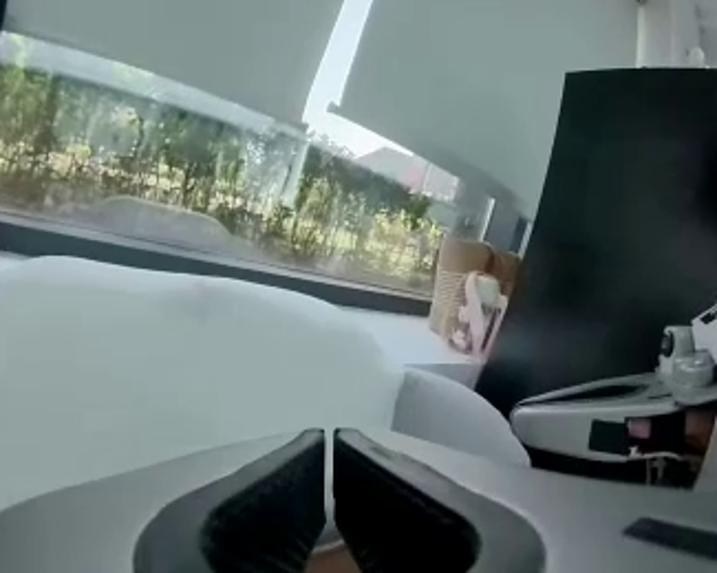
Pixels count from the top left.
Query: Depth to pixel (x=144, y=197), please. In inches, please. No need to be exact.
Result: 25
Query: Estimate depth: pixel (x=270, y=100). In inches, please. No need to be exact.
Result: 21
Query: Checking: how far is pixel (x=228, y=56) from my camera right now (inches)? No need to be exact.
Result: 18
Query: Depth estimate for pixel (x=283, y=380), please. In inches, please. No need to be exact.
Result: 12
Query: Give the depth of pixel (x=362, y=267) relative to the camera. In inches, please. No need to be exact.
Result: 41
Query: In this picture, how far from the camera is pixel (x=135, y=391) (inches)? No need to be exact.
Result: 8
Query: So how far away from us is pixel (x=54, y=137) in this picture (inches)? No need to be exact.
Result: 19
